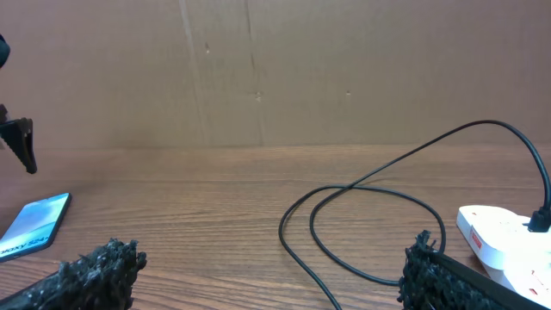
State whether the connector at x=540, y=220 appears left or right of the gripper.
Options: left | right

right

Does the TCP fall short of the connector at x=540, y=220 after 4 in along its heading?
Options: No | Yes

Yes

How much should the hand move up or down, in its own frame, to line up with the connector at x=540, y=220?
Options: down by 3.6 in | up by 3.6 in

down by 3.6 in

